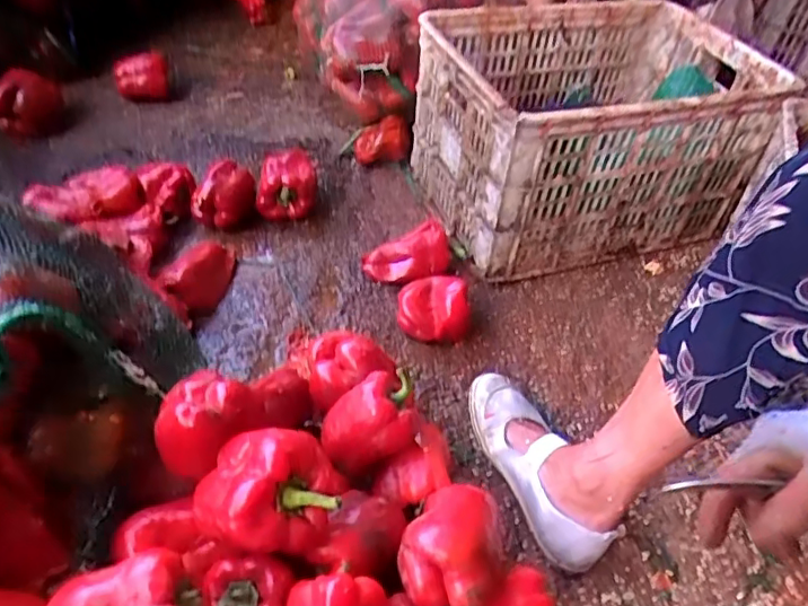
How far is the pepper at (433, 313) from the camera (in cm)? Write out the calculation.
Edges: (396, 309), (471, 310)
Physical size: about 10.6 cm
Size in the image = sqrt((471 - 396)^2 + (310 - 309)^2) = 75 px
Focal length: about 650 px
Distance = focal length * physical size / size in the image = 650 * 10.6 / 75 = 91.9 cm
